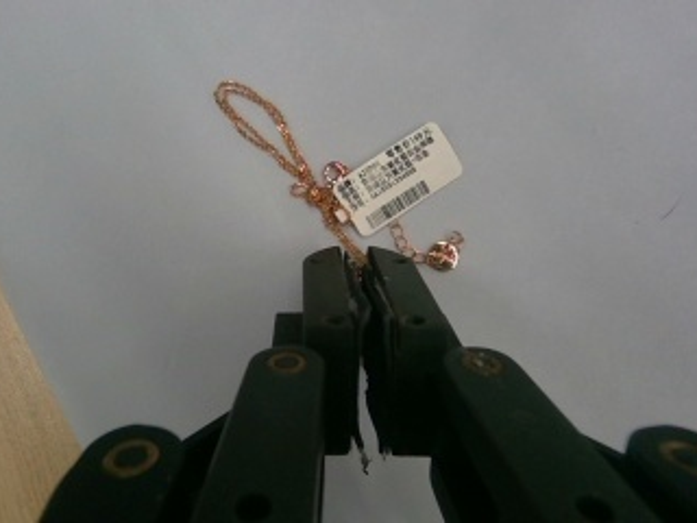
Which object has the greater depth, the white paper tag @ (395, 177) or the surface at (279, 402)? Reply in plain English.
The white paper tag @ (395, 177) sits farther back.
What's the range from the camera to the surface at (327, 192)? Reply in plain English.
I'd estimate 4.6 inches.
Depth estimate for the surface at (177, 92), please. Reply in plain English.
About 4.6 inches from the camera.
From where this photo was taken, how far away is the surface at (271, 306)? Reply in plain English.
Estimated at 4.5 inches.
Tell me how far into the scene the surface at (249, 62) sits, measured from the camera. Reply in plain English.
Its depth is about 4.7 inches.
How far is it from the white paper tag @ (395, 177) over to the surface at (190, 260)? Reply in plain English.
Estimated: 2.1 inches.
